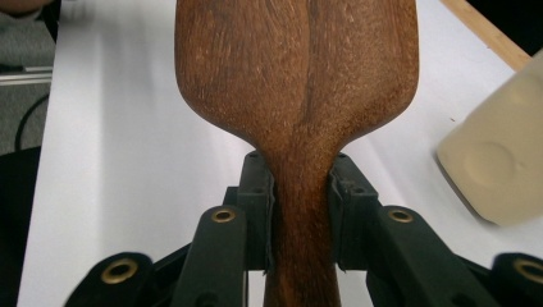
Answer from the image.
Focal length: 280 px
> Compute the depth of point (446,39) in camera coordinates.
around 0.362 meters
> Depth to point (210,40), please.
around 0.075 meters
> Give an estimate of the distance between point (446,39) and point (258,177).
around 0.402 meters
> Does point (336,68) or point (151,206) sit farther from the camera?
point (151,206)
> Estimate how far from the lens point (491,67) is.
around 0.343 meters
